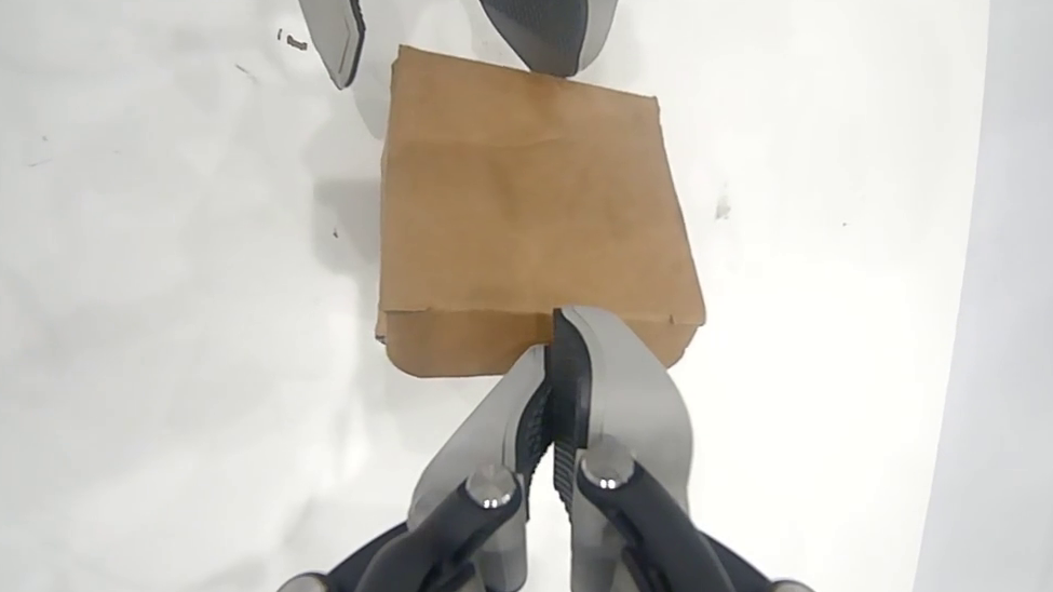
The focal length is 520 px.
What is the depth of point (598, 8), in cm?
14.0
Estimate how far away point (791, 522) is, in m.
0.30
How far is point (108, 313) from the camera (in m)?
0.19
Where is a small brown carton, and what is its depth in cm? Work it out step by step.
Position in the image: (531, 204)
Edges: (380, 210), (683, 220)
Span in pixels = √((683 - 380)² + (220 - 210)²) = 303 px
Physical span ≈ 7.7 cm
Distance = focal length · physical span / span in pixels = 520 · 7.7 / 303 = 13.2 cm
